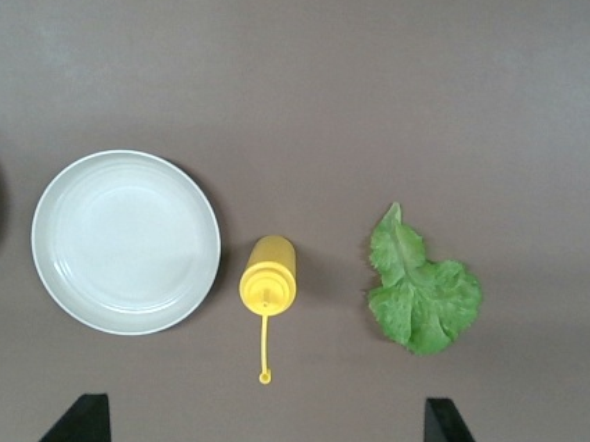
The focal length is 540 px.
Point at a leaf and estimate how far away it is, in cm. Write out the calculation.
Position in the image: (425, 302)
Edge pixels: (371, 249), (460, 333)
Apparent size = √((460 - 371)² + (333 - 249)²) = 122 px
Real size ≈ 13.9 cm
Depth = focal length · real size / apparent size = 540 · 13.9 / 122 = 61.5 cm
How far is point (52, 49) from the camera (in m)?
0.557
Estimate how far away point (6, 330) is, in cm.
60.2
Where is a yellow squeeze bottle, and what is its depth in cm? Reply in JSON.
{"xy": [268, 288], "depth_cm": 44.1}
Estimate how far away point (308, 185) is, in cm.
58.1
